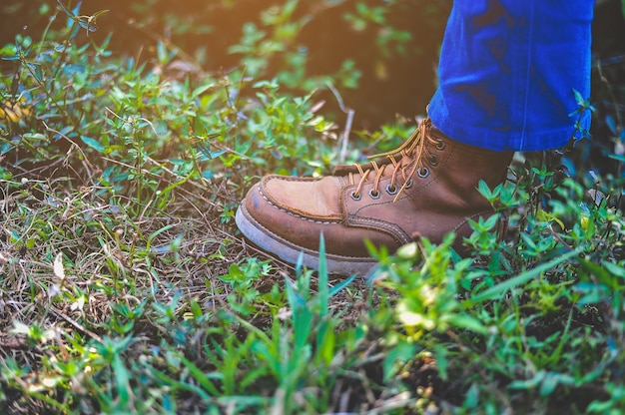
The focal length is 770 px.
gripper opening for the brown leather boot: 3 inches
sensor-to-brown leather boot distance: 30 inches
the brown leather boot longest dimension: 11 inches
estimated depth of the twig at pixel column 347, row 123: 40 inches
